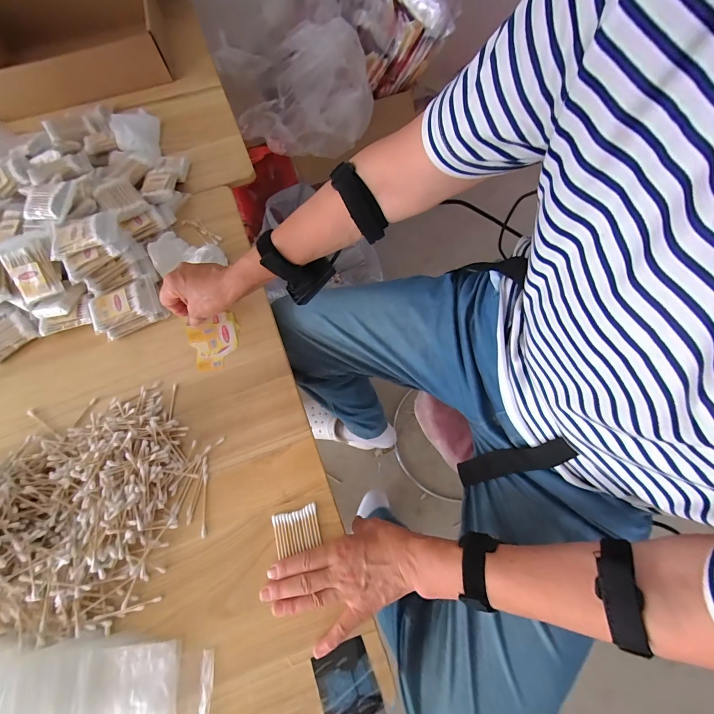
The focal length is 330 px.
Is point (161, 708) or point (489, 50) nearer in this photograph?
point (489, 50)

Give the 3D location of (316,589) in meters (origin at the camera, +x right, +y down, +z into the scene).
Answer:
(-0.045, 0.259, 0.368)

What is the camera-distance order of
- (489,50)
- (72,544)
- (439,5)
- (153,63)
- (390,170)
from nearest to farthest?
(489,50) < (390,170) < (72,544) < (153,63) < (439,5)

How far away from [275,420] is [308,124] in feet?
2.52

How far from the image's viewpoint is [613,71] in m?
0.16

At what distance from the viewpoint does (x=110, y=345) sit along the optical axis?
49.7 cm

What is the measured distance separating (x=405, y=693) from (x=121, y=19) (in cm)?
135.0

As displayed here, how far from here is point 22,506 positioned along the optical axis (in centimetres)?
39.4

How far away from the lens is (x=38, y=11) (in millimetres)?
691

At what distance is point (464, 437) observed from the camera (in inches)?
20.18

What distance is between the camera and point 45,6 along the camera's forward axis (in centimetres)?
68.3

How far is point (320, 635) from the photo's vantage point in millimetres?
368

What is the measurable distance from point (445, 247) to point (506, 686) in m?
1.10

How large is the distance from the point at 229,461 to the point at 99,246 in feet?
1.15

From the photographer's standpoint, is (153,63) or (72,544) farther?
(153,63)

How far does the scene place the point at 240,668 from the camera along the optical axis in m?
0.36

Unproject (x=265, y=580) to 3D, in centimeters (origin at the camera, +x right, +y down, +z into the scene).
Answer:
(-10.6, 26.1, 38.4)

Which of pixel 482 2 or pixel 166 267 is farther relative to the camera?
pixel 482 2

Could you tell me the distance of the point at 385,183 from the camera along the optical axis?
1.021ft

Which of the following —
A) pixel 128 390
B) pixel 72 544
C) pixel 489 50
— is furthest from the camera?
pixel 128 390

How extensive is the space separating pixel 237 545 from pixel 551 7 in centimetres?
53.4

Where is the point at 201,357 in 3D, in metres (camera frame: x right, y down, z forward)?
(-0.230, 0.000, 0.487)

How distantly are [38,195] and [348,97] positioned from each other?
753 mm
